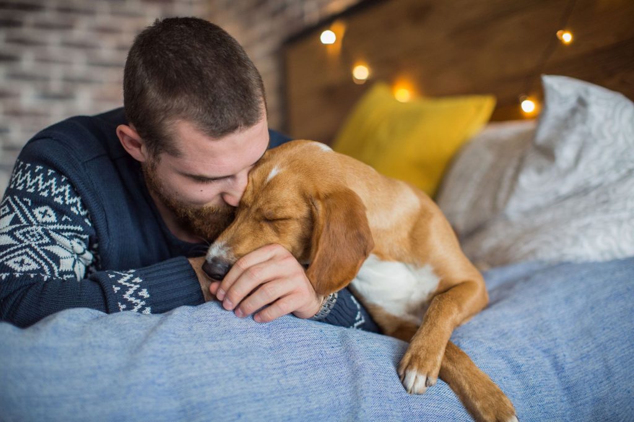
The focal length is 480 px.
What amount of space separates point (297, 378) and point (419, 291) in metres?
0.75

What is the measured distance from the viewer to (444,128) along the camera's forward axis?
2.60 m

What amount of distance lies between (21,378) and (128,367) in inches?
6.9

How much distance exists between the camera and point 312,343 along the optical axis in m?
1.12

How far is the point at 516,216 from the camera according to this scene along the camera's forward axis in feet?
6.64

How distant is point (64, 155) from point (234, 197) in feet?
1.77

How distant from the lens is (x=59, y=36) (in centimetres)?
522

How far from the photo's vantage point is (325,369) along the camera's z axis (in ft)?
3.50

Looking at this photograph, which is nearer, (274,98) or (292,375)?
(292,375)

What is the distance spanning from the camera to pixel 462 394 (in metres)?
1.19

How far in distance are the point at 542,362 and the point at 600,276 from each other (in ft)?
1.53

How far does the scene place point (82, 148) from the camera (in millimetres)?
1545

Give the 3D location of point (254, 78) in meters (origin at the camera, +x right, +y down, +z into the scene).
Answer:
(-0.19, -0.41, 1.47)

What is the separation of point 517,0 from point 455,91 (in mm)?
616

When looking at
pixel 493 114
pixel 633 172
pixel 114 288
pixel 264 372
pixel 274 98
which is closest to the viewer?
pixel 264 372

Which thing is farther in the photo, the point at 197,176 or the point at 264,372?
the point at 197,176

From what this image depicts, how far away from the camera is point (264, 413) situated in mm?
945

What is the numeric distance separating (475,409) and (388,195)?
73 cm

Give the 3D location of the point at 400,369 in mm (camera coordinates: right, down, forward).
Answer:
(209, 395, 1184)

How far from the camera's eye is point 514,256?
6.19 feet

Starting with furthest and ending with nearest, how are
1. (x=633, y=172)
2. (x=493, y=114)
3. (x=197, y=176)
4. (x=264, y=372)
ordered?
(x=493, y=114) > (x=633, y=172) > (x=197, y=176) > (x=264, y=372)

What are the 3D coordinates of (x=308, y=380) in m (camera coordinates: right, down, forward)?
(-0.02, 0.37, 1.03)

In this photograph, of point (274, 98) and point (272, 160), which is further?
point (274, 98)
